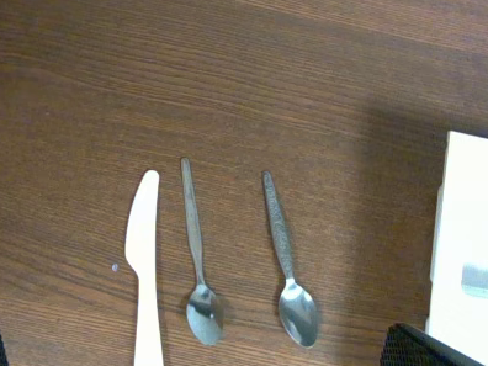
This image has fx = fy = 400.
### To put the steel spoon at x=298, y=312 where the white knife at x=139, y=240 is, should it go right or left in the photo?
Left.

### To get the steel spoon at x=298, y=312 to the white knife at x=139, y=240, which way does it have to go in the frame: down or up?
Up.

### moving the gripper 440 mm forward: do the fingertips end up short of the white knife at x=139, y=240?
Nope.

